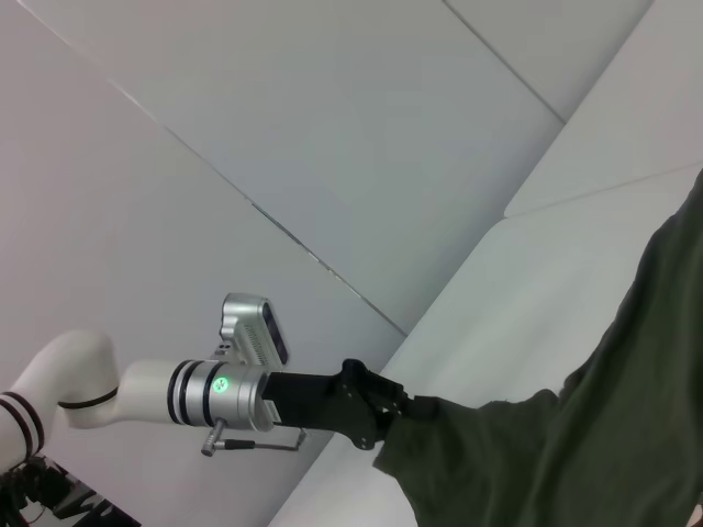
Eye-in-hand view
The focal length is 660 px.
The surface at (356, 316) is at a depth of 0.998 m.
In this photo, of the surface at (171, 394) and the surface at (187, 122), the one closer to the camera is the surface at (171, 394).
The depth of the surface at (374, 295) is 1.005 m.
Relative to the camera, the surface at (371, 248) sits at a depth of 1.002 m.
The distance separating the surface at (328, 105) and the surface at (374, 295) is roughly 0.289 m.
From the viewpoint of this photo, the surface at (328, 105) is 0.972 m away.
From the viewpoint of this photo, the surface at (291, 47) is 0.952 m away.
